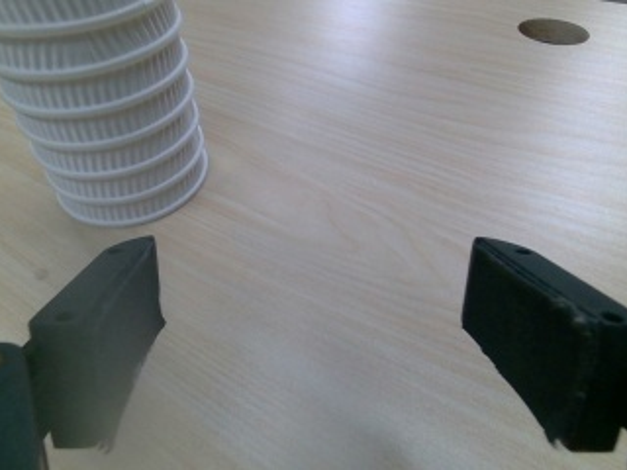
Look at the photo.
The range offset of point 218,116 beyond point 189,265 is 79 millimetres.
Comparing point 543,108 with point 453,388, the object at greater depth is point 543,108.
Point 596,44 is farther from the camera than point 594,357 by 262 millimetres.
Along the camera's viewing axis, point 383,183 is 219 millimetres out.
